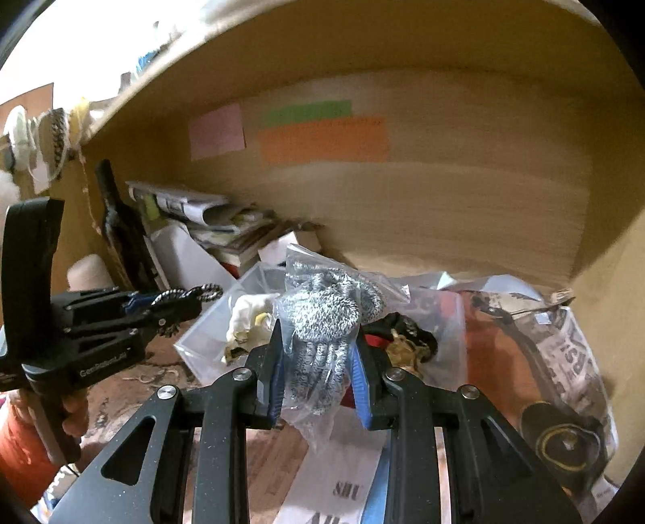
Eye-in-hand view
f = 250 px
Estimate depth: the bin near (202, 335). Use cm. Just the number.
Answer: 23.7
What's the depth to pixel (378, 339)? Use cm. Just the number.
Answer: 18.5
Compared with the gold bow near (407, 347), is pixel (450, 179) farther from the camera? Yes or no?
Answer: Yes.
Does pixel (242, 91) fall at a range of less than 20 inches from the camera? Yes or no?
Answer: Yes.
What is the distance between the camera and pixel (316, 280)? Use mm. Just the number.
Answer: 118
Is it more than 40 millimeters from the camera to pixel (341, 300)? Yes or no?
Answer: Yes.
